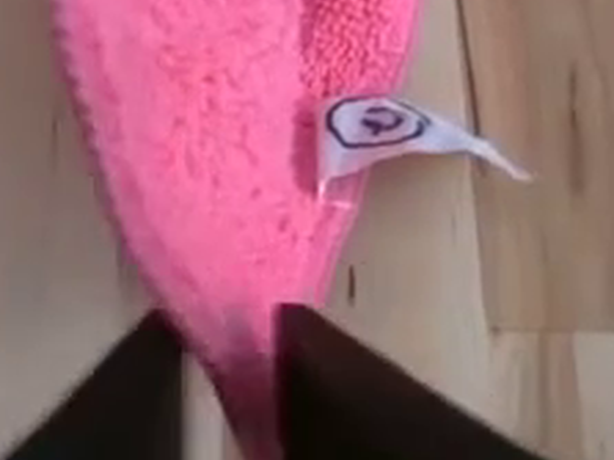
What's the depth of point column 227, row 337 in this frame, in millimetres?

Somewhere near 102 millimetres.

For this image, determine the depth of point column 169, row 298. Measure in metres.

About 0.10 metres.

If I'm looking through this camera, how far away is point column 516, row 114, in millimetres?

Looks like 170 millimetres.

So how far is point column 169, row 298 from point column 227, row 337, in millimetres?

I get 8 millimetres.

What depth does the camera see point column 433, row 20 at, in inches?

7 inches from the camera.

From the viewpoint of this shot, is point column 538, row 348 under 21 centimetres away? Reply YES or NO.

YES

